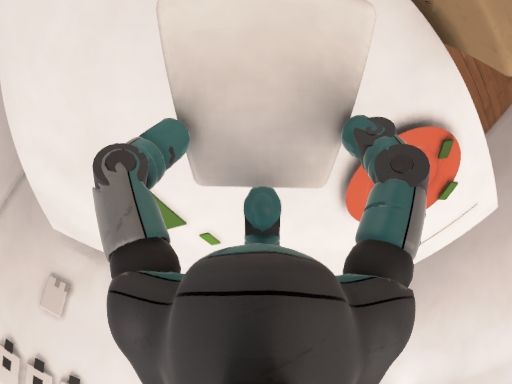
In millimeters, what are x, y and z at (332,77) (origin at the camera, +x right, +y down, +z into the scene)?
(36, -54, 85)

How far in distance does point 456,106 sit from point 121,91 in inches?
23.87

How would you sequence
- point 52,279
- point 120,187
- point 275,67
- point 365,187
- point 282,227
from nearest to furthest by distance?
point 120,187 → point 275,67 → point 365,187 → point 282,227 → point 52,279

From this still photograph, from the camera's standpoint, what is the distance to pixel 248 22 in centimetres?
6.7

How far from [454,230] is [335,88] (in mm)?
957

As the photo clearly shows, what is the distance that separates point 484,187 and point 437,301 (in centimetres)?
120.4

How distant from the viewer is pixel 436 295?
3.419ft

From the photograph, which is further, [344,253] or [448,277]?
[448,277]

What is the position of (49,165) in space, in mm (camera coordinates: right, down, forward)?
(-580, -74, 386)

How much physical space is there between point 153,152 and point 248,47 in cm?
6.0

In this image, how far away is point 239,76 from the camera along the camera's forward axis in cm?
8.7

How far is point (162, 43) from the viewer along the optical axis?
73 mm

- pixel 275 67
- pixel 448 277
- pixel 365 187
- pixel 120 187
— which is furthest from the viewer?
pixel 448 277

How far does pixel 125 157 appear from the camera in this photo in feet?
0.225

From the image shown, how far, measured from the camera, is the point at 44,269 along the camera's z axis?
0.617m

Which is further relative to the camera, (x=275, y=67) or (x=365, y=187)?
(x=365, y=187)

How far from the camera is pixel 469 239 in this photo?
0.951 meters

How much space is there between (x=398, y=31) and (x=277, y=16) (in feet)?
0.906

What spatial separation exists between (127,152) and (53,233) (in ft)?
4.111

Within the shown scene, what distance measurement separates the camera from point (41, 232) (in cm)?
69.5

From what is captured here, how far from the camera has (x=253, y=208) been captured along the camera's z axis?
11.7cm

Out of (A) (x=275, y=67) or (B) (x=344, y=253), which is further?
(B) (x=344, y=253)

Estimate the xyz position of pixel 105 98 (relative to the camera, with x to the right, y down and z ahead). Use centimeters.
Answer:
(-26.2, -16.3, 27.6)
